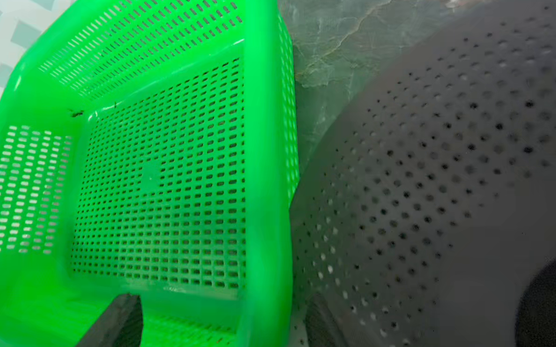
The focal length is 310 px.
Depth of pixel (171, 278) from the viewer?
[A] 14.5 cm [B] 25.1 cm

B

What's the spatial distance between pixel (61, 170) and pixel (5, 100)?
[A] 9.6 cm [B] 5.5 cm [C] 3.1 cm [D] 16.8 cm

A

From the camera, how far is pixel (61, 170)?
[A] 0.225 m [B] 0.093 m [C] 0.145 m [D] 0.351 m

D

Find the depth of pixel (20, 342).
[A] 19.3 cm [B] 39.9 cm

A

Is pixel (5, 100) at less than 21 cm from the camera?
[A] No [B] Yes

A

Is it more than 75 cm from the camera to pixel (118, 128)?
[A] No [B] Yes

A

